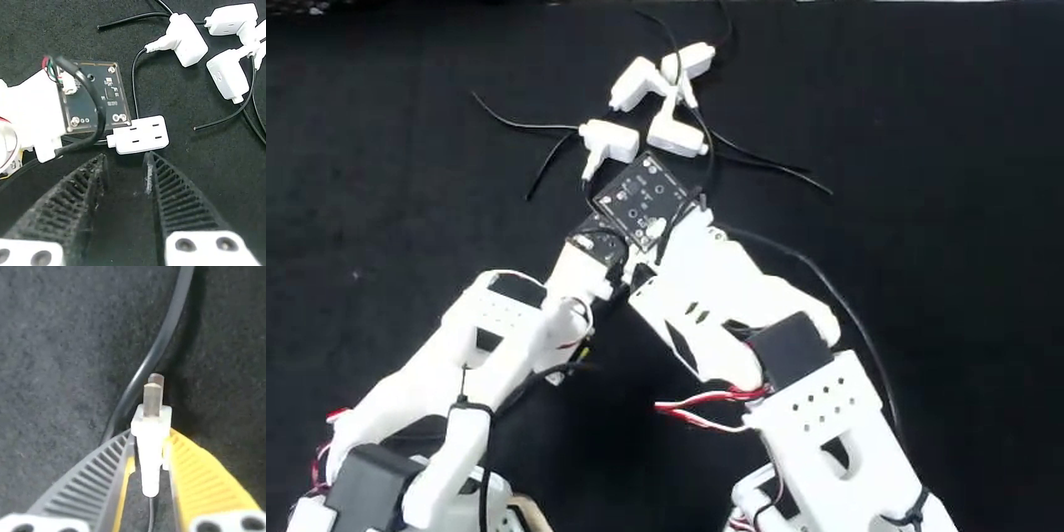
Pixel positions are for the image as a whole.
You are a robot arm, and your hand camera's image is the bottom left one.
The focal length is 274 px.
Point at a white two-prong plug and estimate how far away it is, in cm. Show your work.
Location: (152, 418)
Edge pixels: (131, 431), (166, 437)
Apparent size = √((166 − 131)² + (437 − 431)²) = 36 px
Actual size ≈ 1.4 cm
Distance = focal length × actual size / apparent size = 274 × 1.4 / 36 = 10.7 cm
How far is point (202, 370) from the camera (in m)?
0.119
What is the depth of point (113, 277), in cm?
10.8
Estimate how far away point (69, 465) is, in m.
0.136
